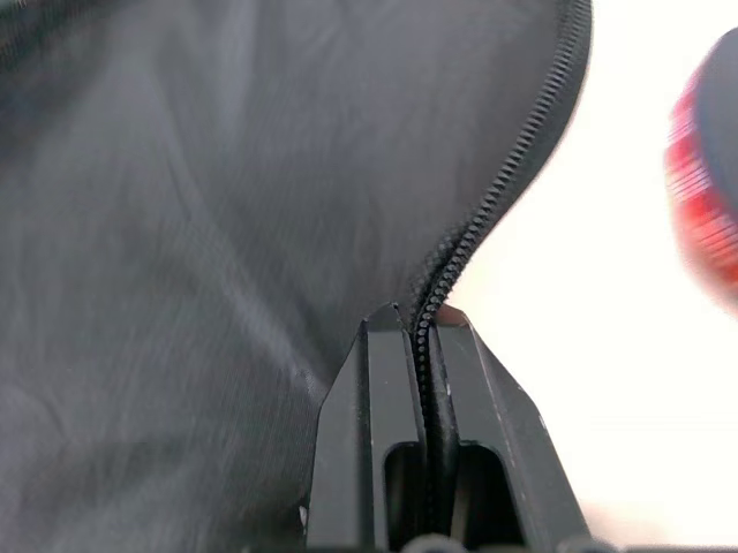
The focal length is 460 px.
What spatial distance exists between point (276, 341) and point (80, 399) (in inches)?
1.92

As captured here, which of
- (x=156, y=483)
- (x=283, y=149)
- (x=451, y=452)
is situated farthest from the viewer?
(x=283, y=149)

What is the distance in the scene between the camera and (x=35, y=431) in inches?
4.12

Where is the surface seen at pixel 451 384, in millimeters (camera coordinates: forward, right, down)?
(67, 13, 16)

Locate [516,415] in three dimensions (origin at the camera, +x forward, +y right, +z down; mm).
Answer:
(64, 22, 20)

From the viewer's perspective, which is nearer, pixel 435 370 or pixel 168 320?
pixel 435 370

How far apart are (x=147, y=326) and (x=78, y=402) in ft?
0.074

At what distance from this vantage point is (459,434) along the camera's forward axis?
60 millimetres

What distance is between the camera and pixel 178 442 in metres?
0.097

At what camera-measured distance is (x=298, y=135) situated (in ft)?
0.443

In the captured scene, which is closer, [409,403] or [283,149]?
[409,403]

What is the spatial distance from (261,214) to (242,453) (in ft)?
0.202

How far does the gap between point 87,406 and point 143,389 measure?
0.046ft

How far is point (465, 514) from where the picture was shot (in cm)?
6.3

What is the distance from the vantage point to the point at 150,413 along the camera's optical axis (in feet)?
0.332

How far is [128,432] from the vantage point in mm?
100

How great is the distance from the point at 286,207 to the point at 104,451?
0.237 feet

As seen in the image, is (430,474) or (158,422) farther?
(158,422)

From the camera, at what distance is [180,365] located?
0.106 m

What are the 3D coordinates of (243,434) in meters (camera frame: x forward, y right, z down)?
(0.096, -0.025, 0.034)

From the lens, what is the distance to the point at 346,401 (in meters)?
0.066

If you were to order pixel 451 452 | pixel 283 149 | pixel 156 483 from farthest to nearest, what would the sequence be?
pixel 283 149
pixel 156 483
pixel 451 452

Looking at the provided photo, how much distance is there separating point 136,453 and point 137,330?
0.099ft
